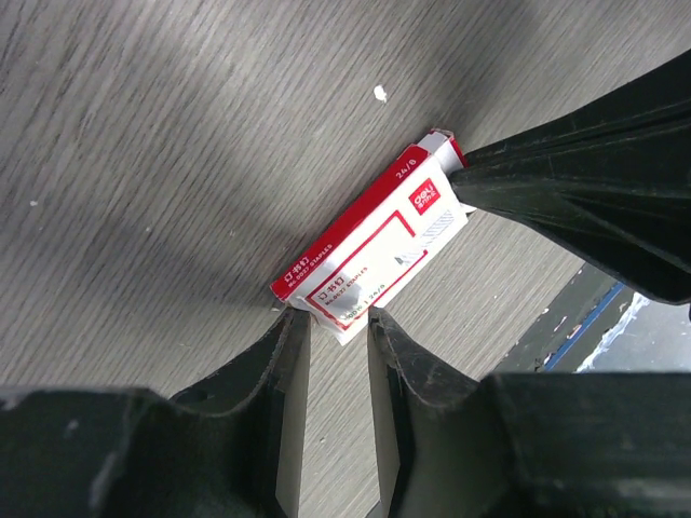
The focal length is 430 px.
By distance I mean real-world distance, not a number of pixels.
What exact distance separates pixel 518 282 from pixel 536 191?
0.380ft

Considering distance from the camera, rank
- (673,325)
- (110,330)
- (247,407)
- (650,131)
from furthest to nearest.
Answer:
(673,325), (110,330), (650,131), (247,407)

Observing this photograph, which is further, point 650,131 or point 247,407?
point 650,131

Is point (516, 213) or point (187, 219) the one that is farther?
point (516, 213)

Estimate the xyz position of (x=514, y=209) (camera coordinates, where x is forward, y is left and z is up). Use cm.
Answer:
(13.8, -5.5, 1.7)

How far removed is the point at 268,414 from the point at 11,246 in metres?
0.08

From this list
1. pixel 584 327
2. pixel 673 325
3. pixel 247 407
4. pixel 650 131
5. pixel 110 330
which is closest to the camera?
pixel 247 407

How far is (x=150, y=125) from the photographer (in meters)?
0.10

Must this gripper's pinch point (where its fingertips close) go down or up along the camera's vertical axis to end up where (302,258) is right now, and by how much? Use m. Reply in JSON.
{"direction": "up", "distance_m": 0.019}

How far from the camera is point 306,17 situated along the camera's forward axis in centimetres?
10.7

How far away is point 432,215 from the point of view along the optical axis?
5.84 inches

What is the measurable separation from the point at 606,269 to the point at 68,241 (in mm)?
158

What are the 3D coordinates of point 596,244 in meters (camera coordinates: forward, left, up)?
(0.133, -0.079, 0.005)

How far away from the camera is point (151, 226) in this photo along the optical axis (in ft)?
0.38

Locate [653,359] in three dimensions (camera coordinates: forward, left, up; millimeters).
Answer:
(434, -318, -102)

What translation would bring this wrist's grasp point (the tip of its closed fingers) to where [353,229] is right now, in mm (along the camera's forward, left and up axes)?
(-12, -6, 29)

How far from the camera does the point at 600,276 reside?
27.5 centimetres

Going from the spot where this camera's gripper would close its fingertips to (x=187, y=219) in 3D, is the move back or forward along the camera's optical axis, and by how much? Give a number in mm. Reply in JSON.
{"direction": "back", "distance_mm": 31}

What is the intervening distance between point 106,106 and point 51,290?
51 millimetres

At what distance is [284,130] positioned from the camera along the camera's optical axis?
0.391 ft

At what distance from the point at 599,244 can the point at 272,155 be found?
10.5 centimetres

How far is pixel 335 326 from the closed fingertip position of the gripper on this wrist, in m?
0.006

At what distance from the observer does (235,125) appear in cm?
11.2

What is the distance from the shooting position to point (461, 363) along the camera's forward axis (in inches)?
9.51

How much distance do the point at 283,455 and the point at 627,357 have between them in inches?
16.21

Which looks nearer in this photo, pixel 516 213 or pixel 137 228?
pixel 137 228

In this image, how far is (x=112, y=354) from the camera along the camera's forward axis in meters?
0.13
